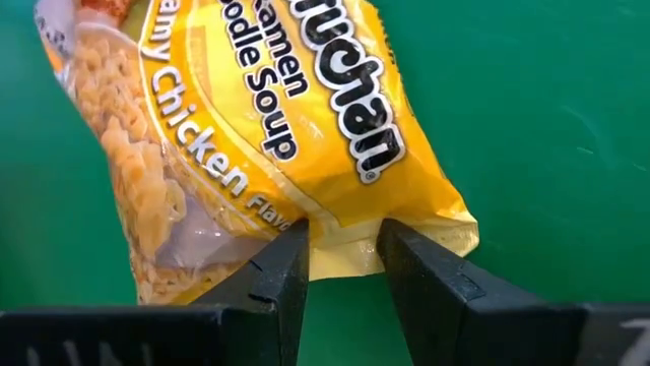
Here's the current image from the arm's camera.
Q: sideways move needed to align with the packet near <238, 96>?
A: left: 1.4 in
